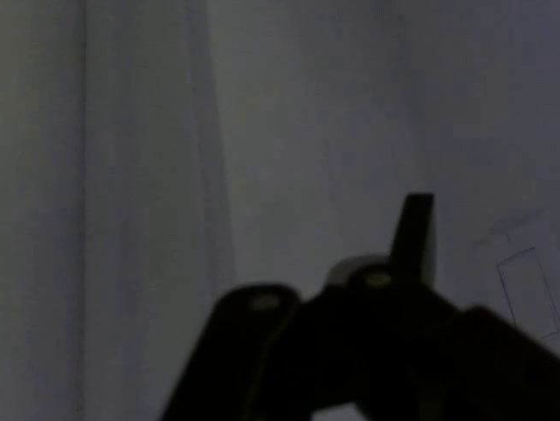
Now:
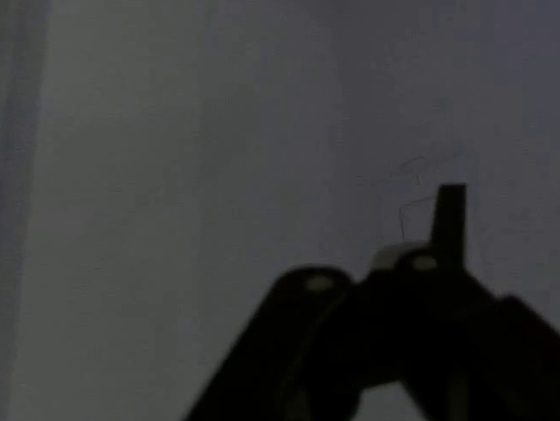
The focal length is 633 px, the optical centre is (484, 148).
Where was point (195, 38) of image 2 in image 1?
[318, 148]
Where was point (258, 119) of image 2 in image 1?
[372, 207]
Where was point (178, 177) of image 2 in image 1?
[328, 263]
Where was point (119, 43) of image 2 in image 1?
[271, 162]
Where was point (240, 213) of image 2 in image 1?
hidden
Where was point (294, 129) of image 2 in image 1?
[398, 211]
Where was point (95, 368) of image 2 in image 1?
out of view
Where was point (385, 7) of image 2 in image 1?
[452, 96]
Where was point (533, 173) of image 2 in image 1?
out of view
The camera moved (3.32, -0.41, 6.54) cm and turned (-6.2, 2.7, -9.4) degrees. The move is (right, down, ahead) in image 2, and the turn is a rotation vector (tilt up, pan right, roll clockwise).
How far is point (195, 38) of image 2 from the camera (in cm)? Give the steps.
In image 1: (318, 148)
Lens distortion: small
Corrected for the turn = (318, 148) rotated by (6.2, -2.7, 9.4) degrees = (292, 49)
Shift in x = 292 - 195 = 97 px
Pixels from centre = 292 - 484 = -192 px
Depth = (focal length * move right - pixels from centre * move ahead) / shift = (633 * 3.32 - (-192) * 6.54) / 97 = (2101.56 - (-1255.68)) / 97 = 3357.24 / 97 = 34.6 cm
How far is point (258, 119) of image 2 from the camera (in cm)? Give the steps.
In image 1: (372, 207)
Lens distortion: small
Corrected for the turn = (372, 207) rotated by (6.2, -2.7, 9.4) degrees = (339, 117)
Shift in x = 339 - 258 = 81 px
Pixels from centre = 339 - 484 = -145 px
Depth = (focal length * move right - pixels from centre * move ahead) / shift = (633 * 3.32 - (-145) * 6.54) / 81 = (2101.56 - (-948.3)) / 81 = 3049.86 / 81 = 37.7 cm
